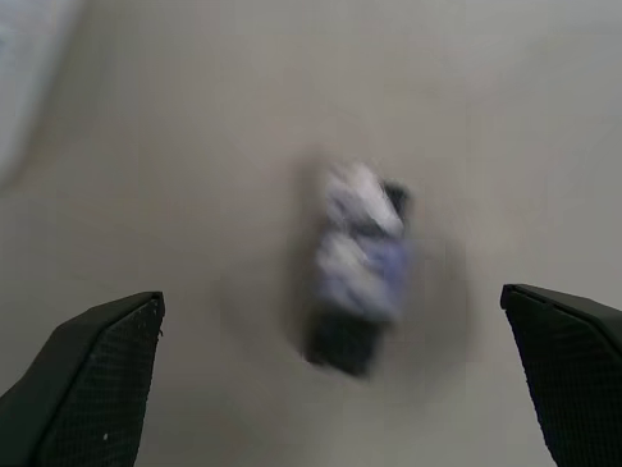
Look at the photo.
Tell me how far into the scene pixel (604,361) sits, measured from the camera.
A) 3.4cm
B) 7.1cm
B
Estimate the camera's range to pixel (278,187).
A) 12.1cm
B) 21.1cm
A
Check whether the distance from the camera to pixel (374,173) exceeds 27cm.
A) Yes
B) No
B
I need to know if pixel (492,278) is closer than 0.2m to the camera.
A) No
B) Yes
B
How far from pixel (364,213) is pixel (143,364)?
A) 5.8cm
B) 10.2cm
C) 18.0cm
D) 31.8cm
A
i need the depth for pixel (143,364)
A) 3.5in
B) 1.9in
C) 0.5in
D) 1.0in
A
